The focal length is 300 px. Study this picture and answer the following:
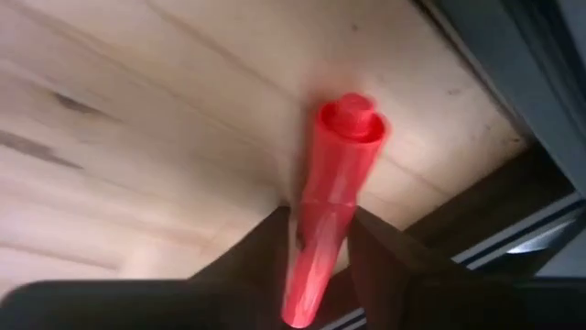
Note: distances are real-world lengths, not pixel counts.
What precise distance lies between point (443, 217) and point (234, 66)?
103mm

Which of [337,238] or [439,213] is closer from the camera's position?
[337,238]

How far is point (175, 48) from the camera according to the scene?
6.3cm

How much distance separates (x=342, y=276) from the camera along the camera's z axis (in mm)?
148

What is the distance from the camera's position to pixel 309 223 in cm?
9.4

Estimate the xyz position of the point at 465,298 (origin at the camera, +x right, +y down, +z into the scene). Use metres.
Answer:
(0.027, 0.020, 0.045)

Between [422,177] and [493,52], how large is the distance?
50mm

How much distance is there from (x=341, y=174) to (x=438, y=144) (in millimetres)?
40

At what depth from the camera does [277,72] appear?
0.232 feet

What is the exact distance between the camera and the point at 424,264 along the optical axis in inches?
2.50

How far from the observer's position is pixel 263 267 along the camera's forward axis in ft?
0.204

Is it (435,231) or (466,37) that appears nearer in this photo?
(466,37)

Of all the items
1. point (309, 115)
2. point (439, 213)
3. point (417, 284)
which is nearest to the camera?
point (417, 284)

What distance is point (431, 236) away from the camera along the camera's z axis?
12.4 centimetres

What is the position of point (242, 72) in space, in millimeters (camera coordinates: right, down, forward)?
(-11, -22, 69)

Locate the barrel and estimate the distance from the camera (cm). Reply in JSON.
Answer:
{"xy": [322, 210], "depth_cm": 8.8}

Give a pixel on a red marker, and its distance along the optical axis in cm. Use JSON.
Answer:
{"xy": [334, 174], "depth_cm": 7.9}

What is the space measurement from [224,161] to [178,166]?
0.014 meters

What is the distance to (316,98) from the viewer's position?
77mm
